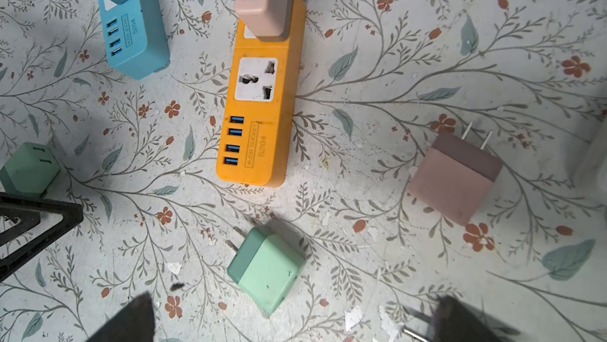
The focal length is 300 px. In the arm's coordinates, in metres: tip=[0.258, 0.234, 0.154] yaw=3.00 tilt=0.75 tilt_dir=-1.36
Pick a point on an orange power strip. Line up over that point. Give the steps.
Orange power strip: at (262, 88)
Going straight down, the gripper lands at: (349, 253)
Offset right in the image ≈ -0.058 m
Offset up in the image ≈ 0.119 m
Image right, in the arm's axes = (cos(yaw), sin(yaw)) = (cos(3.00), sin(3.00)) = (-0.990, 0.141)
Image up, in the arm's axes = (-sin(yaw), cos(yaw)) = (-0.141, -0.990)
Move = offset right * image right + offset up * image up = -0.058 * (-0.990, 0.141) + 0.119 * (-0.141, -0.990) = (0.041, -0.126) m
Target = tip + move = (0.258, 0.234) + (0.041, -0.126) = (0.299, 0.108) m
Length of the move = sqrt(0.041^2 + (-0.126)^2) = 0.133 m
Lined up before moving (within 0.02 m)? 0.133 >= 0.02, so no
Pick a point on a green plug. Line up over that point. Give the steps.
Green plug: at (267, 274)
Going straight down, the gripper lands at: (349, 253)
Offset right in the image ≈ -0.056 m
Offset up in the image ≈ -0.012 m
Image right, in the arm's axes = (cos(yaw), sin(yaw)) = (cos(3.00), sin(3.00)) = (-0.990, 0.141)
Image up, in the arm's axes = (-sin(yaw), cos(yaw)) = (-0.141, -0.990)
Move = offset right * image right + offset up * image up = -0.056 * (-0.990, 0.141) + (-0.012) * (-0.141, -0.990) = (0.057, 0.004) m
Target = tip + move = (0.258, 0.234) + (0.057, 0.004) = (0.315, 0.238) m
Length of the move = sqrt(0.057^2 + 0.004^2) = 0.057 m
Lined up before moving (within 0.02 m)? 0.057 >= 0.02, so no
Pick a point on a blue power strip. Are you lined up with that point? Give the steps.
Blue power strip: at (132, 17)
Going straight down, the gripper lands at: (349, 253)
Offset right in the image ≈ -0.195 m
Offset up in the image ≈ 0.203 m
Image right, in the arm's axes = (cos(yaw), sin(yaw)) = (cos(3.00), sin(3.00)) = (-0.990, 0.141)
Image up, in the arm's axes = (-sin(yaw), cos(yaw)) = (-0.141, -0.990)
Move = offset right * image right + offset up * image up = -0.195 * (-0.990, 0.141) + 0.203 * (-0.141, -0.990) = (0.164, -0.228) m
Target = tip + move = (0.258, 0.234) + (0.164, -0.228) = (0.422, 0.006) m
Length of the move = sqrt(0.164^2 + (-0.228)^2) = 0.281 m
Lined up (within 0.02 m)? 0.281 >= 0.02, so no
